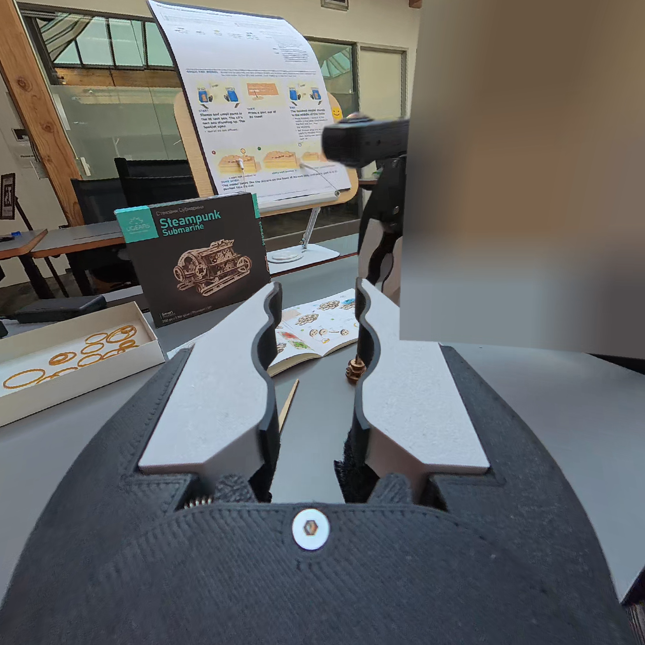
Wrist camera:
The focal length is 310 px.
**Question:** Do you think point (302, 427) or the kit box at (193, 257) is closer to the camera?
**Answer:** point (302, 427)

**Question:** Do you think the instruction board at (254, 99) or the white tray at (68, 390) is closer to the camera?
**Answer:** the white tray

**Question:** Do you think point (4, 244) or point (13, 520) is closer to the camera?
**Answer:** point (13, 520)

